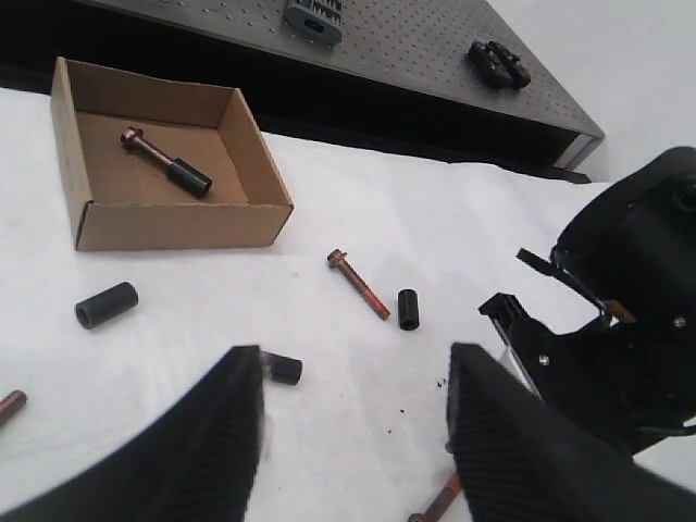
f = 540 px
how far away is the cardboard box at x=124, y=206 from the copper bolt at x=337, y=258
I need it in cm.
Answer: 18.1 cm.
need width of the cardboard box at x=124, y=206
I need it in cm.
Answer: 15.3 cm.
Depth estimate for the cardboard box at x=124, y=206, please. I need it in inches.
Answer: 13.5 in.
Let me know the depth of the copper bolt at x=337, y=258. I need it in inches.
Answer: 18.1 in.
